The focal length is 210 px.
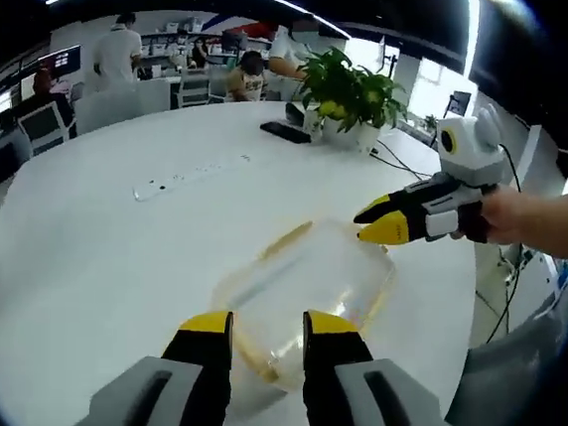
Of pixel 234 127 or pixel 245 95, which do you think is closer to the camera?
pixel 234 127

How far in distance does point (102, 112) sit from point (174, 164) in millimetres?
599

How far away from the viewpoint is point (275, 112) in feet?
2.946

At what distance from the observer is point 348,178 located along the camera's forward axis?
0.497 m

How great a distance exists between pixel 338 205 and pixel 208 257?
258 mm

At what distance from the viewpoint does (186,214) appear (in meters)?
0.295

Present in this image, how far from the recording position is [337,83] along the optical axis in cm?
52.2

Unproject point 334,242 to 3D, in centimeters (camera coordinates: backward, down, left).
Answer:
(-31.4, 4.5, -7.7)

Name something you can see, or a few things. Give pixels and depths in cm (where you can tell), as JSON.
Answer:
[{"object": "white round table", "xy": [93, 267], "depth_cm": 18.3}, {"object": "white power strip", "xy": [188, 176], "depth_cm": 37.4}, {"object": "potted plant", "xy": [352, 93], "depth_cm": 52.7}, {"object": "dark phone", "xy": [285, 131], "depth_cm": 65.0}, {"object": "clear plastic container", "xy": [307, 277]}]

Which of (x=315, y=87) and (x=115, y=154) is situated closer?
(x=115, y=154)

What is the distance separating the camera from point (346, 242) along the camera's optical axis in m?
0.320

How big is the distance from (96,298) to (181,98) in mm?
2930

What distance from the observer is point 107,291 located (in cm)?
16.9

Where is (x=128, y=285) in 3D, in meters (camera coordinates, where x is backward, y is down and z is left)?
(-0.186, 0.086, 0.180)

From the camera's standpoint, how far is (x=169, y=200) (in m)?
0.312

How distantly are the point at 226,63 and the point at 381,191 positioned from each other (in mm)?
4552

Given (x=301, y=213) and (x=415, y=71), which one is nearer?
(x=301, y=213)

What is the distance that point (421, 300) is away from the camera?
0.252m
